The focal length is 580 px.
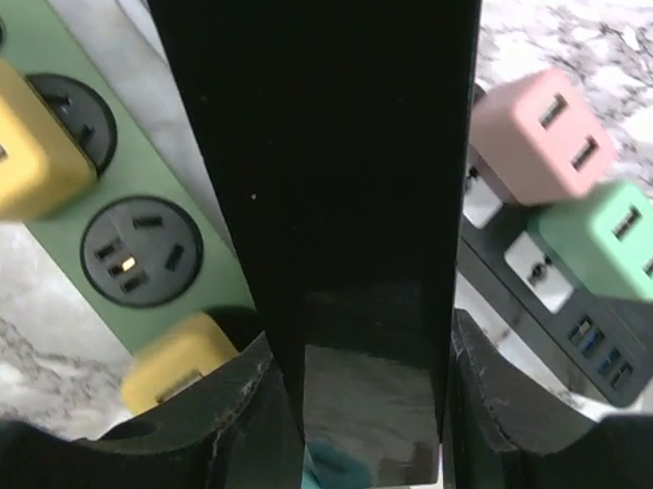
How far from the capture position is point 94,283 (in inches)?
7.60

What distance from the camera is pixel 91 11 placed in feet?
0.726

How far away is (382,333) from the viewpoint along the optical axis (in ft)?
0.306

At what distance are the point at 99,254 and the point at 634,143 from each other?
0.247 m

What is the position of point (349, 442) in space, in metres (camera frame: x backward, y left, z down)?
(-0.129, -0.006, 0.044)

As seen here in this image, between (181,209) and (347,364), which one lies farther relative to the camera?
(181,209)

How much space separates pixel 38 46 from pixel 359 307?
155mm

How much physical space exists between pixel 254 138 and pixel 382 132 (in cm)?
1.4

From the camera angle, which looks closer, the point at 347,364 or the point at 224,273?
the point at 347,364

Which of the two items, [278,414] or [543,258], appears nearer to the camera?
[278,414]

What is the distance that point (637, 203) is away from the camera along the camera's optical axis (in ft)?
0.605

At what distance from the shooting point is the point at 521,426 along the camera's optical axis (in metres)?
0.072

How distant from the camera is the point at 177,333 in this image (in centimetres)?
16.3

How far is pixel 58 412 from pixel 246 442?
169 millimetres

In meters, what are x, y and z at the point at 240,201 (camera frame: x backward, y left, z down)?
(-0.072, 0.010, -0.005)

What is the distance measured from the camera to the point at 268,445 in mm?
90

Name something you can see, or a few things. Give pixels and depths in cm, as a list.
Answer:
- green strip [216, 261]: 20.2 cm
- black strip [305, 120]: 6.2 cm
- USB strip [585, 322]: 23.4 cm

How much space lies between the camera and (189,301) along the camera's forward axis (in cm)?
20.0
